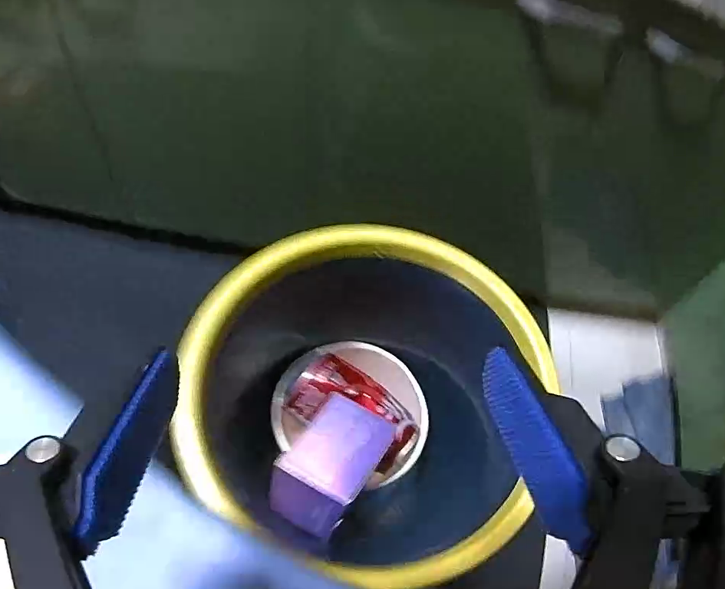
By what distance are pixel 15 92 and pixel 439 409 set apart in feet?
2.871

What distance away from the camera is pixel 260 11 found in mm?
500

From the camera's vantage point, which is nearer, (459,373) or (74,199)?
(459,373)

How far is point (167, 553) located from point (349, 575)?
94mm

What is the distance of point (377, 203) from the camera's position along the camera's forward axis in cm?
80.8

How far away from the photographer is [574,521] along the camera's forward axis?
7.2 centimetres

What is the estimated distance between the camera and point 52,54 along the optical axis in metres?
0.565

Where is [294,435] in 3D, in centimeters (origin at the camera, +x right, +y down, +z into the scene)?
(-5.5, 11.8, 38.0)

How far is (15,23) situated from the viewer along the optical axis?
50.6cm

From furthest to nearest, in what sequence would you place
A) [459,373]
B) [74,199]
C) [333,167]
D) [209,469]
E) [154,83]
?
[74,199] → [333,167] → [154,83] → [459,373] → [209,469]

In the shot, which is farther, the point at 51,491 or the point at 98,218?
the point at 98,218

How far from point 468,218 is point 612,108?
0.325m

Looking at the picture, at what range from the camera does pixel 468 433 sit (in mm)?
361

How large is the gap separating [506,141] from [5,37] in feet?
2.742

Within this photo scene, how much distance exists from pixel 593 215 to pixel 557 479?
787 millimetres

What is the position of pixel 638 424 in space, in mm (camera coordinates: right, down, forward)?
(643, 321, 940)

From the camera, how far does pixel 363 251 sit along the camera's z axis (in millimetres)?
327

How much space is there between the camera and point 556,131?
0.610 metres

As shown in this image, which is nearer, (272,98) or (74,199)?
(272,98)

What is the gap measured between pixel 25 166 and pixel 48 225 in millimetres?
213

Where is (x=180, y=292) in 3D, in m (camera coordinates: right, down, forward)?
(-0.398, 0.002, 0.987)

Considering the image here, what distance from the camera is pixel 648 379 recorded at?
0.997 m

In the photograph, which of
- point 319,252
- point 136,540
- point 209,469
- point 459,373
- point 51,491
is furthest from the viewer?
point 459,373
